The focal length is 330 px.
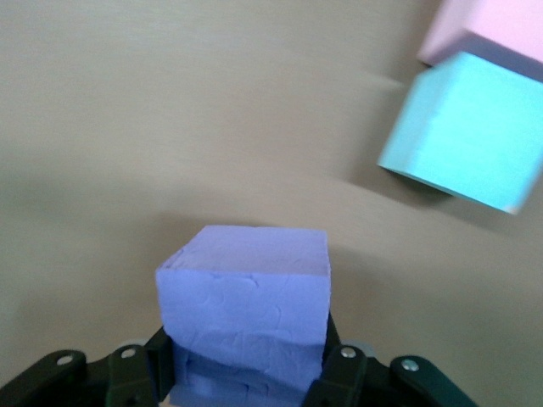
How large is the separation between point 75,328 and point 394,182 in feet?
0.871

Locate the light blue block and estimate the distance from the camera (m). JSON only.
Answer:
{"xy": [466, 127], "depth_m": 0.158}

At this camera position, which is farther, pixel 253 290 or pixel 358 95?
pixel 358 95

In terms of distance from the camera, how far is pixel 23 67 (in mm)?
223

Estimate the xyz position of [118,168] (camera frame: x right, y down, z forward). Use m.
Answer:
(-0.110, -0.027, 0.231)

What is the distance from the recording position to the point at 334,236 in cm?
22.7

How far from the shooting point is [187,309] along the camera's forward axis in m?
0.115

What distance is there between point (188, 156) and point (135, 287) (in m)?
0.108

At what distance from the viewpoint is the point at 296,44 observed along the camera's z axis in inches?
8.19

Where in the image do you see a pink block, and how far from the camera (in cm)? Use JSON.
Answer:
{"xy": [496, 25], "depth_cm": 14.7}

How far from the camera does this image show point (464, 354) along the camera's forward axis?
0.781ft

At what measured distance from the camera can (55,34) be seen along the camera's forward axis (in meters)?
0.217

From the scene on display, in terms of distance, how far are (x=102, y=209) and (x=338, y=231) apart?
17.0 cm

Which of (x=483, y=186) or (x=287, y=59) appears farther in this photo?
(x=287, y=59)

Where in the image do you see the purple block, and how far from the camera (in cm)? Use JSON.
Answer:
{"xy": [245, 297], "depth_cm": 11.1}

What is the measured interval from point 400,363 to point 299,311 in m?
0.037

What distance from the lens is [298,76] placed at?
8.32 inches

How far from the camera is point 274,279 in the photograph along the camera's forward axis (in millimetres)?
108

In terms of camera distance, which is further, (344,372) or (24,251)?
(24,251)

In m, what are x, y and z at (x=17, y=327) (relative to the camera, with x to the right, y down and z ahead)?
(-0.206, 0.097, 0.262)
